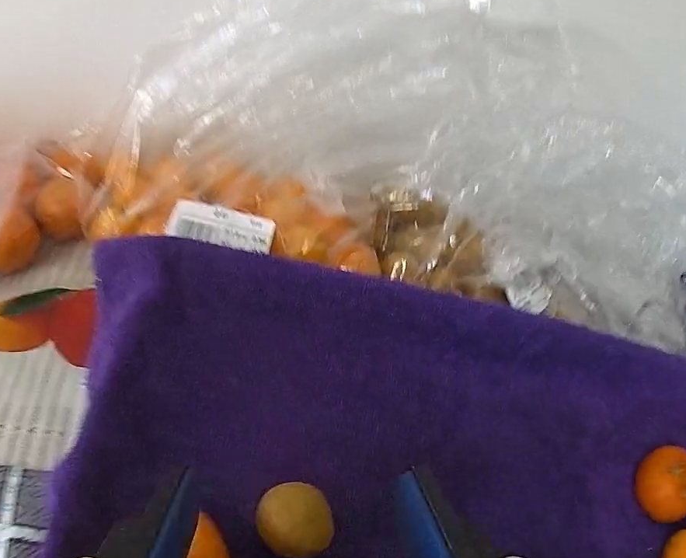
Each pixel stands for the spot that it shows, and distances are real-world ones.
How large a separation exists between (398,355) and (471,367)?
41mm

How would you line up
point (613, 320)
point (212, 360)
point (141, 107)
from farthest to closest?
point (613, 320) > point (141, 107) > point (212, 360)

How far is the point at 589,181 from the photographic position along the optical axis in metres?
0.288

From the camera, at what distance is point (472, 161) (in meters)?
0.291

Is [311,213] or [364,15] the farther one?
[311,213]

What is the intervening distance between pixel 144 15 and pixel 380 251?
21.2cm

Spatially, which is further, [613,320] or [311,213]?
[613,320]

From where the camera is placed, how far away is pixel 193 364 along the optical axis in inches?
7.34

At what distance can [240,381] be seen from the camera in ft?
0.642

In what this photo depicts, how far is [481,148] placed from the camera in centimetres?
29.0

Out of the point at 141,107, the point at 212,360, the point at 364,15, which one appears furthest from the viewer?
the point at 141,107

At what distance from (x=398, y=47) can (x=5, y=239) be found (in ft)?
0.799

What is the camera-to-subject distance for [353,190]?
28.8 centimetres

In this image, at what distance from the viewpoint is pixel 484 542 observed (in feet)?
0.254

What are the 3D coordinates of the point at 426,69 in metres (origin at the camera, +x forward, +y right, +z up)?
(0.267, 0.052, 0.128)

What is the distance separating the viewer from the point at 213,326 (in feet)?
0.655

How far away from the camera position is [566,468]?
0.209m

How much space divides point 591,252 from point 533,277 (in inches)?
3.20

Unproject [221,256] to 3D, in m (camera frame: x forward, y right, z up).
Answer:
(0.212, -0.055, 0.011)

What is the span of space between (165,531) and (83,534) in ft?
0.216

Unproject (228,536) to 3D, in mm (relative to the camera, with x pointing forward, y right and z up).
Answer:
(150, -41, -92)

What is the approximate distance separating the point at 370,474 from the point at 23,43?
33.5 centimetres

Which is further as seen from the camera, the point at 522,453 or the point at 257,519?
the point at 522,453
